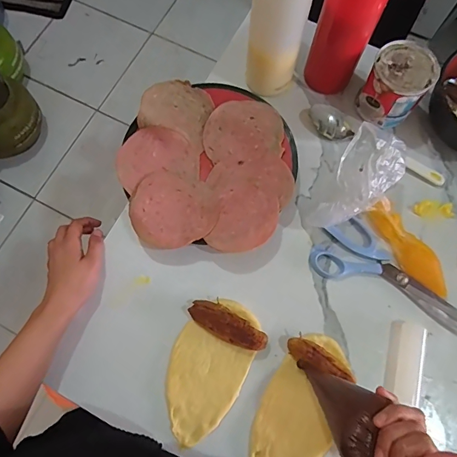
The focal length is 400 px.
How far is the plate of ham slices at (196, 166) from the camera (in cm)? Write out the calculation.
Edge pixels: (116, 166), (296, 166)
Real span ≈ 22.7 cm
Span in pixels = 296 − 116 = 180 px
Depth = focal length × real span / span in pixels = 400 × 22.7 / 180 = 50.4 cm
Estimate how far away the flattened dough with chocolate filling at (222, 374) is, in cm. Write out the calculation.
Edge pixels: (243, 305), (172, 433)
Real span ≈ 16.1 cm
Span in pixels = √((243 − 172)² + (433 − 305)²) = 146 px
Depth = focal length × real span / span in pixels = 400 × 16.1 / 146 = 44.1 cm
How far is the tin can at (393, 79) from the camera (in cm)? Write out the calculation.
Edge pixels: (419, 43), (379, 126)
Real span ≈ 11.6 cm
Span in pixels = √((419 − 379)² + (126 − 43)²) = 92 px
Depth = focal length × real span / span in pixels = 400 × 11.6 / 92 = 50.4 cm
